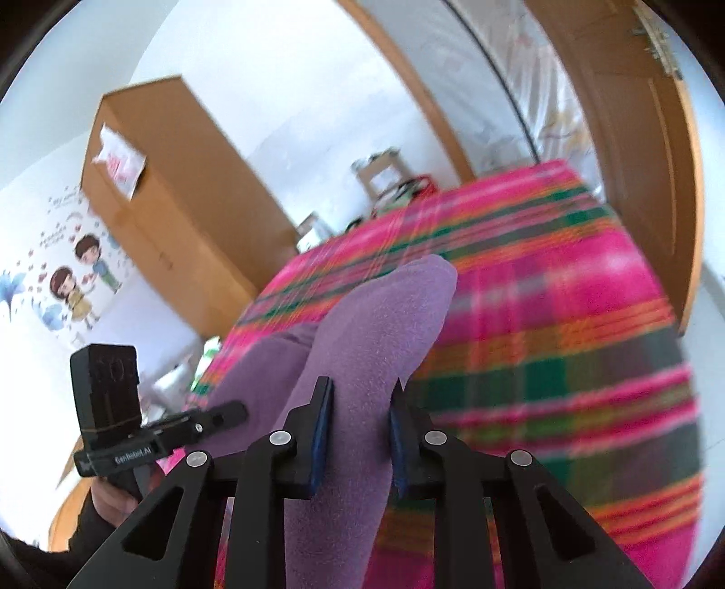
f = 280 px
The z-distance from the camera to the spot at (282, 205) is 152 cm.
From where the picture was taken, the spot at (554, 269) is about 21 cm away.
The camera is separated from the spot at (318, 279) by 53 cm.
